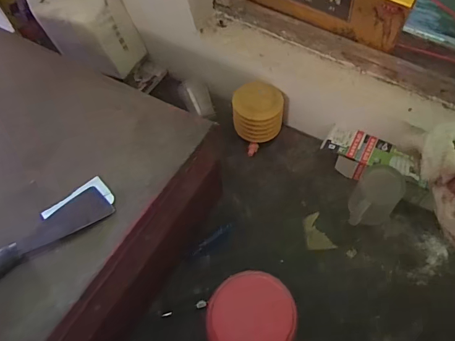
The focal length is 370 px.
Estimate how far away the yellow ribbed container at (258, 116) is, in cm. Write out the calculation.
Edge pixels: (259, 81), (259, 143)
Real size ≈ 12.1 cm
Size in pixels = 143 - 81 = 62 px
Depth = focal length * real size / size in pixels = 370 * 12.1 / 62 = 72.2 cm
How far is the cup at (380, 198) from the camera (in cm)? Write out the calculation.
Edge pixels: (376, 164), (376, 225)
Real size ≈ 10.6 cm
Size in pixels = 225 - 164 = 61 px
Depth = focal length * real size / size in pixels = 370 * 10.6 / 61 = 64.3 cm
